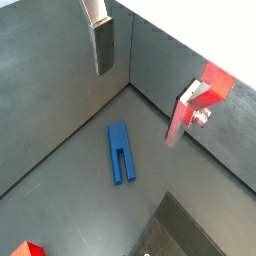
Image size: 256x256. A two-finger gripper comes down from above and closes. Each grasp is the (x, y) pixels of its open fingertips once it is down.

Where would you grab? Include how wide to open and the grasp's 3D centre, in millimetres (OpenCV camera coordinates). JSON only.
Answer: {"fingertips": [[105, 156], [134, 149]], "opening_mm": 60, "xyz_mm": [-9, 36, 320]}

